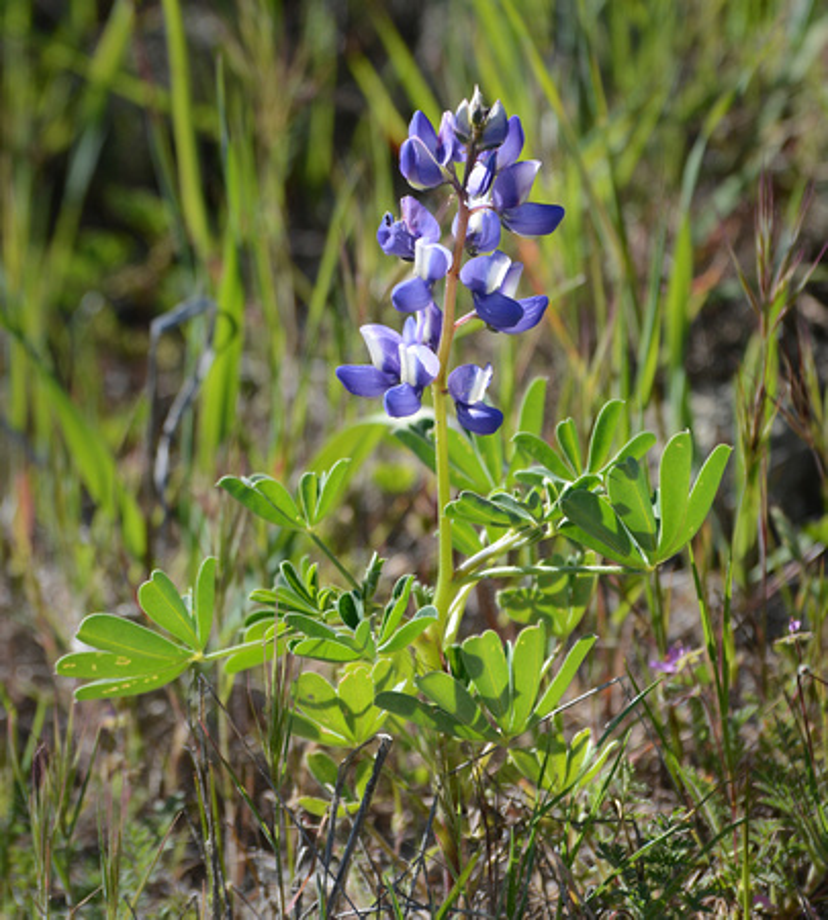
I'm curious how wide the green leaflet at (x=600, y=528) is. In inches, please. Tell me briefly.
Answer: Close to 0.4 inches.
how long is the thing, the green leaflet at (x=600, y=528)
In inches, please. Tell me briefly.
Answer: Maybe 0.9 inches.
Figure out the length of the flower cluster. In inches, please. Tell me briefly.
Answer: Looks like 2.6 inches.
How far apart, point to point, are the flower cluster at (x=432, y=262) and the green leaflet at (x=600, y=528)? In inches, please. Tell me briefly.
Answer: Straight line: 2.6 inches.
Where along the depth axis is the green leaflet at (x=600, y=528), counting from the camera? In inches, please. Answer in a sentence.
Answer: It's 12.0 inches away.
